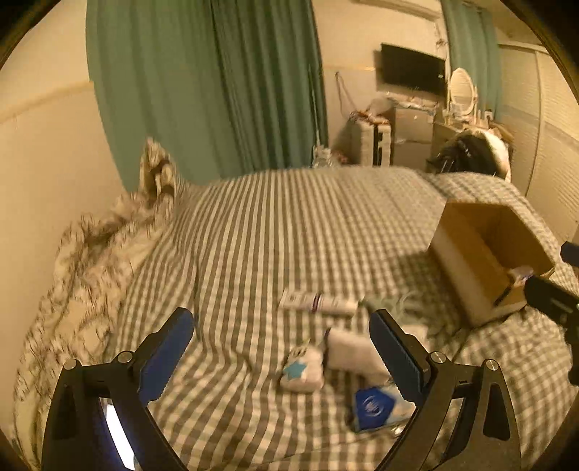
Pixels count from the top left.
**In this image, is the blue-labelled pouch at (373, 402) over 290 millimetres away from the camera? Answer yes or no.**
no

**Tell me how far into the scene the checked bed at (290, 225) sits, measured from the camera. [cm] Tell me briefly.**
The checked bed at (290, 225) sits 45.6 centimetres from the camera.

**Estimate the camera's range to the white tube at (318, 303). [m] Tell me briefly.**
From the viewpoint of this photo, the white tube at (318, 303) is 0.314 metres away.

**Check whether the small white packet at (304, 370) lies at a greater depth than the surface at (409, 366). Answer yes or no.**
yes

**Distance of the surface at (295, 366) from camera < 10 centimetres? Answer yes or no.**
no

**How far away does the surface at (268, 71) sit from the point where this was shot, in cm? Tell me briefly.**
The camera sees the surface at (268, 71) at a depth of 159.4 centimetres.

